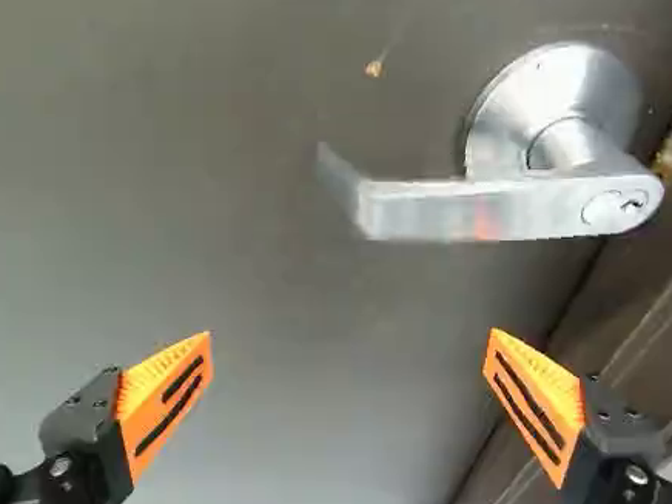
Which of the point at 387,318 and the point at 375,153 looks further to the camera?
the point at 387,318

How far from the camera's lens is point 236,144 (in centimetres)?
17.1

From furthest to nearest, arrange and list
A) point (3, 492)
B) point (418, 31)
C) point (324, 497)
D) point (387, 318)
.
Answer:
point (324, 497) → point (387, 318) → point (418, 31) → point (3, 492)

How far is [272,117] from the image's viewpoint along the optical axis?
6.42 inches

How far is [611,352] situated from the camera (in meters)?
0.23

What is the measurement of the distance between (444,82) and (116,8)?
0.13 meters

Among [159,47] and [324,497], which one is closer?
[159,47]

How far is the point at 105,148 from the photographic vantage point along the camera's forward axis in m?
0.18

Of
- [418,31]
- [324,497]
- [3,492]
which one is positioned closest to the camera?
[3,492]

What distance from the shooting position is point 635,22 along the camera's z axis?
0.14 metres

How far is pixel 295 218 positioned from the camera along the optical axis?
195 millimetres

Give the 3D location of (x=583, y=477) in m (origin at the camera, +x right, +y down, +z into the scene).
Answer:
(0.076, 0.069, 0.110)

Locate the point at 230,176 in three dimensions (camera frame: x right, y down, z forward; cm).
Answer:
(-5.2, -3.7, 18.0)

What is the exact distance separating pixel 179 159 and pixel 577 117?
18.1 cm

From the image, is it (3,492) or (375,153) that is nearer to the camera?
(3,492)

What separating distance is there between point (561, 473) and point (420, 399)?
189 mm

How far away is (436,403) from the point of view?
305 mm

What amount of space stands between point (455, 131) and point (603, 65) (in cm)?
6.3

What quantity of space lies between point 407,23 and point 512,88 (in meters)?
0.05

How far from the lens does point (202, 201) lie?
18.9cm

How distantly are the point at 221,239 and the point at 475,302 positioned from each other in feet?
0.53

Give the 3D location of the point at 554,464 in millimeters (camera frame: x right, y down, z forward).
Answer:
(75, 73, 123)

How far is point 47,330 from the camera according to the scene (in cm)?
25.0
